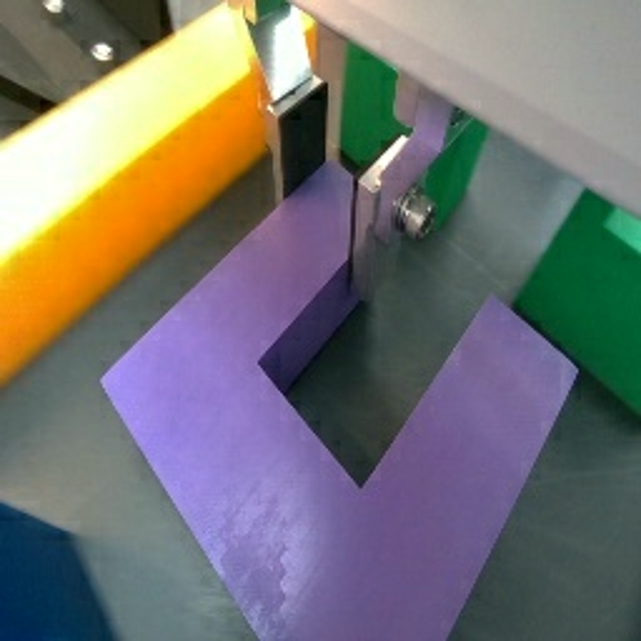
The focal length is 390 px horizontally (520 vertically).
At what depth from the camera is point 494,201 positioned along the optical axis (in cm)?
19.0

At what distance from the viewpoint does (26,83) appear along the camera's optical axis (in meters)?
0.171

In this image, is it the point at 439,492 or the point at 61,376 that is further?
the point at 61,376

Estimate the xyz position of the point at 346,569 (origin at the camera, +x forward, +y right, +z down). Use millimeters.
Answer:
(106, 9, 51)

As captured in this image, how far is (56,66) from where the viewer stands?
20.9 centimetres

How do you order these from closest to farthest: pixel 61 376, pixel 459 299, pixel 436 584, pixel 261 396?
pixel 436 584
pixel 261 396
pixel 61 376
pixel 459 299

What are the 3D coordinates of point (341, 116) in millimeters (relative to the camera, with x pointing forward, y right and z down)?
(186, 14, -73)

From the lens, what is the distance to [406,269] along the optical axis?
172mm

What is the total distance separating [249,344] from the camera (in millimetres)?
133

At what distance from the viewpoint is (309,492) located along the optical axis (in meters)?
0.114

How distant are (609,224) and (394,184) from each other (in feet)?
0.232

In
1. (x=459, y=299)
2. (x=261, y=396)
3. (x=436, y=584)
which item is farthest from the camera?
(x=459, y=299)

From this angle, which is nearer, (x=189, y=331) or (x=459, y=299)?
(x=189, y=331)

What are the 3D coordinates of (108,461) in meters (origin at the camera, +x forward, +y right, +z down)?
(0.135, -0.071, 0.037)

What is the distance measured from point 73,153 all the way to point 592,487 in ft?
0.677

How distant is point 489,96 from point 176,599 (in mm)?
129

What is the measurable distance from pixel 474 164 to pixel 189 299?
5.22 inches

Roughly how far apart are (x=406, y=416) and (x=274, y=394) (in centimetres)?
5.2

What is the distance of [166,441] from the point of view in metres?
0.120

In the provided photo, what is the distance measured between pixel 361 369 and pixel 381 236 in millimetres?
40

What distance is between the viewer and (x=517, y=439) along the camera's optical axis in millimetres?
121

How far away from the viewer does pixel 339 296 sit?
0.159 metres

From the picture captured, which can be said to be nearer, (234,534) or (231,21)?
(234,534)
